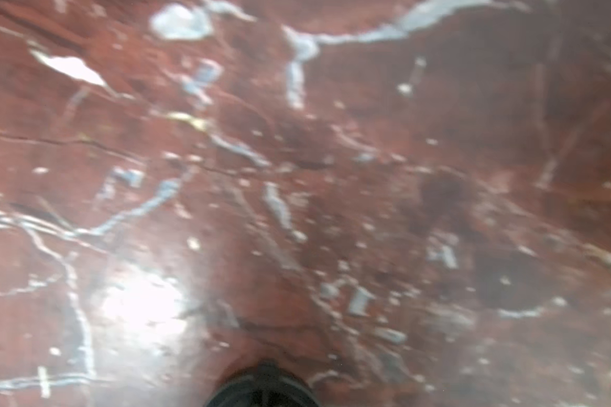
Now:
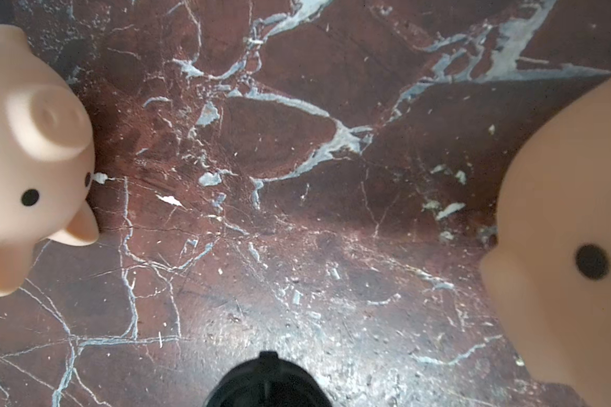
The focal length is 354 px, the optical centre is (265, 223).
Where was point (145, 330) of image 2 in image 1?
[7, 363]
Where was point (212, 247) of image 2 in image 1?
[177, 189]
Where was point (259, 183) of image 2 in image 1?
[306, 45]
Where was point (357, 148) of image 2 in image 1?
out of view
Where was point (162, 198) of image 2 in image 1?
[49, 62]
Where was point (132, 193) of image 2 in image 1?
out of view
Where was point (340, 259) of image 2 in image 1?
[464, 227]
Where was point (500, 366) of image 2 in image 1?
out of view
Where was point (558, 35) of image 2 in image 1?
out of view
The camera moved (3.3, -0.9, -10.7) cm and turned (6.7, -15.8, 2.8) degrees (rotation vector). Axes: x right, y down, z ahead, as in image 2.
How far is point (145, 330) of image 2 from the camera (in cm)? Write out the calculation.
Same point in image 1: (7, 363)
Lens distortion: small, but non-square pixels can throw off triangulation
Estimated depth ≈ 21.6 cm
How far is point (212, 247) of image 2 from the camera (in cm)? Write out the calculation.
Same point in image 1: (177, 189)
Lens distortion: small
Corrected for the turn = (177, 189) rotated by (-6.7, 15.8, -2.8) degrees = (276, 233)
Disparity in x = 276 − 212 = 64 px
Pixels from centre = 276 − 265 = 11 px
Depth = (focal length × move right − pixels from centre × move ahead) ÷ disparity = (354 × 3.3 − 11 × (-10.7)) ÷ 64 = (1168.2 − (-117.7)) ÷ 64 = 1285.9 ÷ 64 = 20.1 cm
